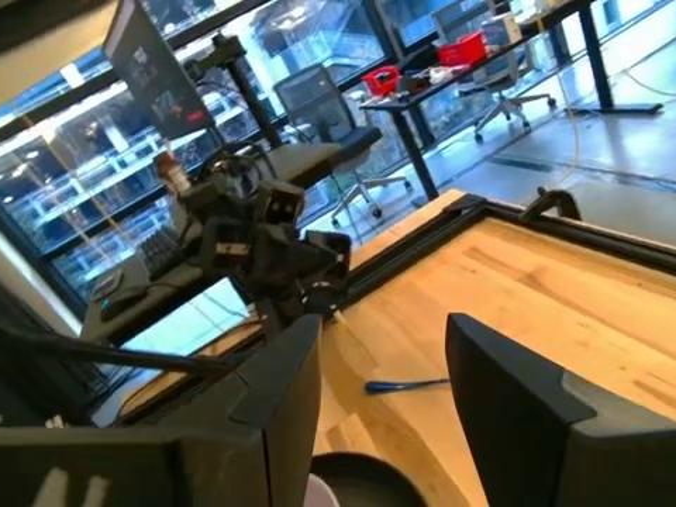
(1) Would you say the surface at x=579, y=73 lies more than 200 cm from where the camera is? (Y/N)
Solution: Y
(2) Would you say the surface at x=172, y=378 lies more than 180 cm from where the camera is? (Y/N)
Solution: N
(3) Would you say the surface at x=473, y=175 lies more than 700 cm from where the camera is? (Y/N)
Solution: N
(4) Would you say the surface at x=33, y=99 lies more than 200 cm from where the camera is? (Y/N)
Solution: Y
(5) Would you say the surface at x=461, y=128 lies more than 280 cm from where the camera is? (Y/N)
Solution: Y
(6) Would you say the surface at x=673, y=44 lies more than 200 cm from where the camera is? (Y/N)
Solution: Y
